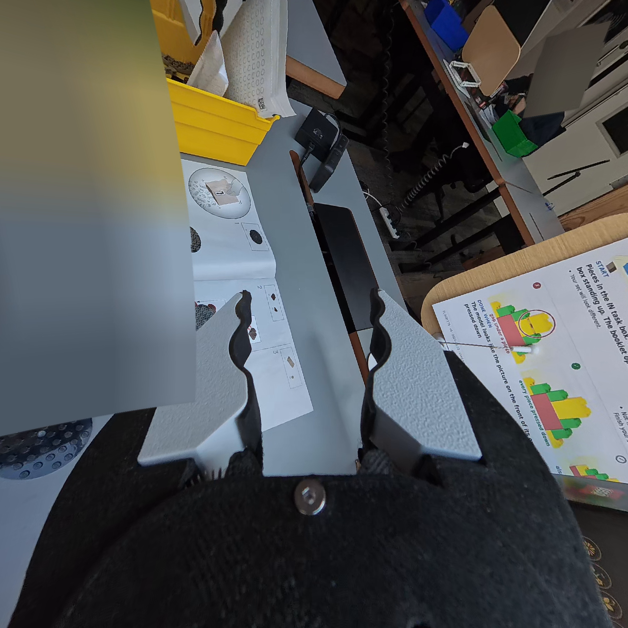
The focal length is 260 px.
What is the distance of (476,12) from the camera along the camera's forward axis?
2276 millimetres

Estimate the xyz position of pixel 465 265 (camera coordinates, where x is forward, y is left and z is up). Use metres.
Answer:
(2.454, -1.412, 0.452)

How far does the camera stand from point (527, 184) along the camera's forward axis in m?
1.553

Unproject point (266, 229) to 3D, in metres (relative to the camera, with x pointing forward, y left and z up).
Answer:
(0.415, 0.076, 0.133)

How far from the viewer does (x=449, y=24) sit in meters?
1.615

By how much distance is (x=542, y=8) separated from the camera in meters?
1.127

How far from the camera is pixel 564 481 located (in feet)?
0.680

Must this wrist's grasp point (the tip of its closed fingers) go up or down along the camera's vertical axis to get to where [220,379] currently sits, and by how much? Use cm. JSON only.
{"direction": "down", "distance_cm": 3.3}

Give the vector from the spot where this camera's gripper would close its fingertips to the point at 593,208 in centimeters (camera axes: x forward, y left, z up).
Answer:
(164.6, -190.8, 71.0)

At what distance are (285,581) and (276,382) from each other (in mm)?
307

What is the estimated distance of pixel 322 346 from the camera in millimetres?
400

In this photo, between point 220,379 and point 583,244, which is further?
point 583,244

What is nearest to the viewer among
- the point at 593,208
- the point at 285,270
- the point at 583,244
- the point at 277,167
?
the point at 583,244

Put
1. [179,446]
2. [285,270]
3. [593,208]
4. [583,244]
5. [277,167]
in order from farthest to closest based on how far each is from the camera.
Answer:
[593,208] > [277,167] > [285,270] > [583,244] > [179,446]

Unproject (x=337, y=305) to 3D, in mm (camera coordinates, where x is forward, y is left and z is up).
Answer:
(442, -39, 13)

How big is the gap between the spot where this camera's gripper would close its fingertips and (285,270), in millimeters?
264

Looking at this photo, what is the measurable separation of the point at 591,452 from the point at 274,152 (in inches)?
23.42

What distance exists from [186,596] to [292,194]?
50.7 centimetres

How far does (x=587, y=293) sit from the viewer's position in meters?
0.256

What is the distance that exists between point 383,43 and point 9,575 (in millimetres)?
2762

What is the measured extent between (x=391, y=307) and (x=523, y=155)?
7.474ft

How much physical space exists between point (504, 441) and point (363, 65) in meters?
3.671

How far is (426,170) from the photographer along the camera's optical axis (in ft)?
7.722

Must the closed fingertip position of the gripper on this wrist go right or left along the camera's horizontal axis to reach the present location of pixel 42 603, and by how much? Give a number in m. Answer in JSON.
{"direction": "left", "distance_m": 0.041}

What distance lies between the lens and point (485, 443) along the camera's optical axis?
6.3 centimetres

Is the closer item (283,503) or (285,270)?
(283,503)

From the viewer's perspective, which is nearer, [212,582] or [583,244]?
[212,582]
